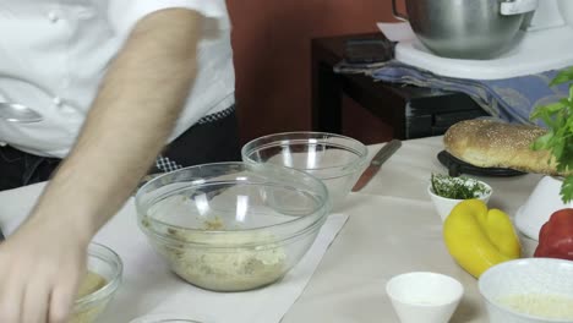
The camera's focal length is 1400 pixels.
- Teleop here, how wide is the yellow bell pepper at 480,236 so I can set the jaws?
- 9 centimeters
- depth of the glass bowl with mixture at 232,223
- 199 centimeters
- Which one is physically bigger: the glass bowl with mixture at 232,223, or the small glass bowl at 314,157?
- The glass bowl with mixture
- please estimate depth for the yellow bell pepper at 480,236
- 187 centimeters
